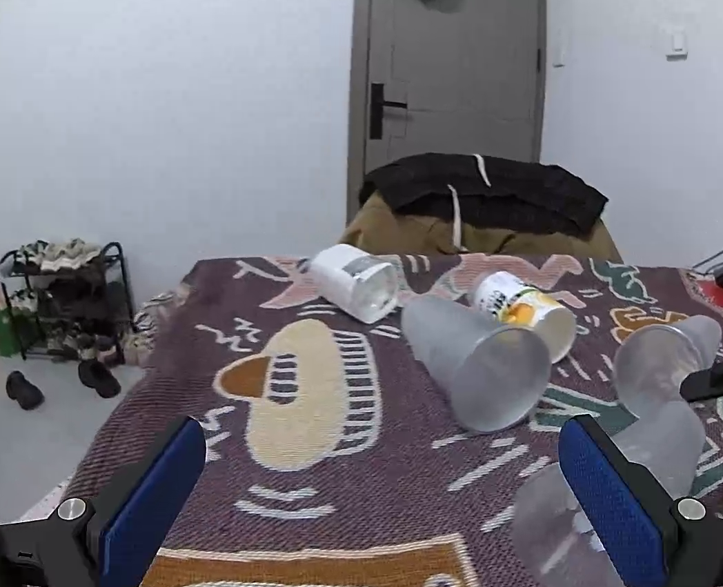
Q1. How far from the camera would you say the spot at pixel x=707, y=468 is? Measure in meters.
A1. 0.229 m

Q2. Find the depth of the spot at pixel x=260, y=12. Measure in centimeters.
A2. 142.7 cm

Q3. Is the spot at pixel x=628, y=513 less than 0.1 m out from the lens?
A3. yes

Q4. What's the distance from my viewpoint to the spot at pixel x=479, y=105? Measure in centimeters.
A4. 168.5 cm

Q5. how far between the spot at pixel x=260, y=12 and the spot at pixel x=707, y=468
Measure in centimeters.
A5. 189.3 cm

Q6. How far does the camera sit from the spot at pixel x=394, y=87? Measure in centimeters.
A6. 161.7 cm

